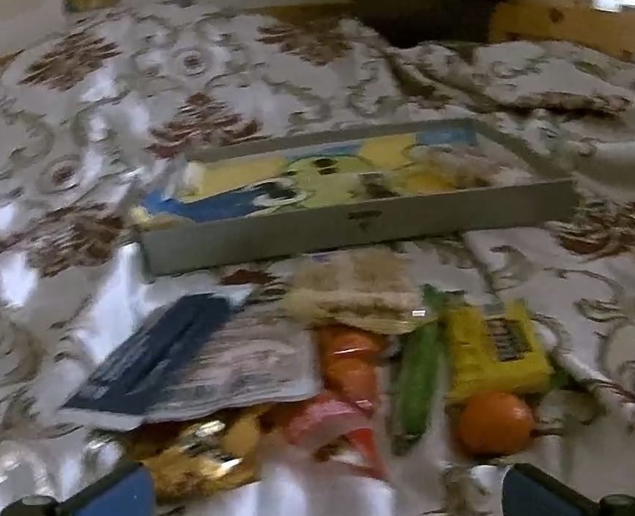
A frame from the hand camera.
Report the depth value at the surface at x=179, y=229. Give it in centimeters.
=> 39.5 centimeters.
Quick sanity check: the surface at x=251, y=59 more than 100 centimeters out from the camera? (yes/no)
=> No.
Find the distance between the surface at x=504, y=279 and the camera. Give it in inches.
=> 14.1 inches.
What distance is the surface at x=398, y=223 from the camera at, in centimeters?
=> 41.0 centimeters.
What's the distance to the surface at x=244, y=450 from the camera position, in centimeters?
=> 20.2 centimeters.
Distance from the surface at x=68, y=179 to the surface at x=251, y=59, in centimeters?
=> 36.8 centimeters.
